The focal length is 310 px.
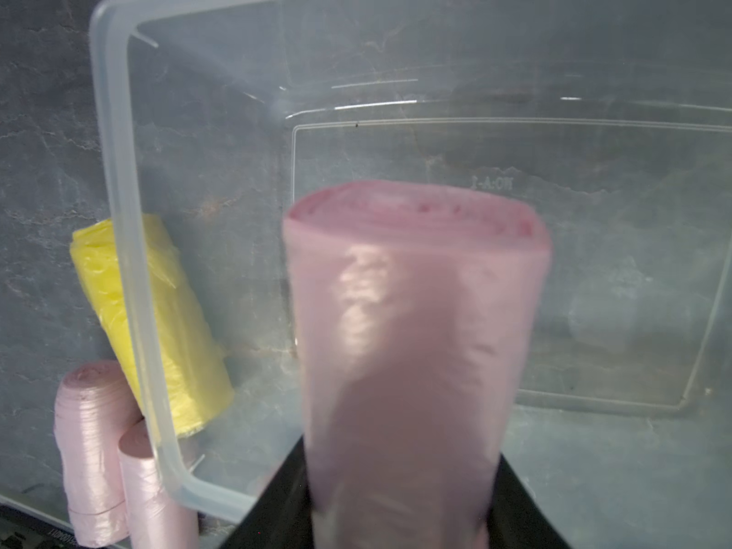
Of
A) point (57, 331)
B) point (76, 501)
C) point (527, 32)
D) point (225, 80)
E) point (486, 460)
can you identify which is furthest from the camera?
point (57, 331)

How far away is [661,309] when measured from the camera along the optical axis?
0.162 meters

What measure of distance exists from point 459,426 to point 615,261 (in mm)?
167

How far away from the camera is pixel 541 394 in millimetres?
191

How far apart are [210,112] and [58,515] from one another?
43.4 cm

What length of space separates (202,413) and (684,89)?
1.059ft

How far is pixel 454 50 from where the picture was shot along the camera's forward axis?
161mm

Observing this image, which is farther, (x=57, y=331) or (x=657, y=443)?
(x=57, y=331)

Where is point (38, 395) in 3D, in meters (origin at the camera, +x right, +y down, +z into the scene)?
(-0.308, 0.107, 0.320)

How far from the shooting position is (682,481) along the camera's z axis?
7.07 inches

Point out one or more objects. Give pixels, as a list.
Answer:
- pink cylindrical plastic trash-bag roll (414, 309)

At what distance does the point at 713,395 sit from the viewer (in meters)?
0.164

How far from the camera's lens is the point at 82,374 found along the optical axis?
25.2 cm

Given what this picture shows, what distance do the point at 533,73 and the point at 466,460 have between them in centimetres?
17.7

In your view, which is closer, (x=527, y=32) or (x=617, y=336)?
(x=527, y=32)

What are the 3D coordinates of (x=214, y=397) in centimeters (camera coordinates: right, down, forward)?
(-10.3, 7.8, 22.2)

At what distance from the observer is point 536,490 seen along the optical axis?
0.679 feet

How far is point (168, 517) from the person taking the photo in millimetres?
258
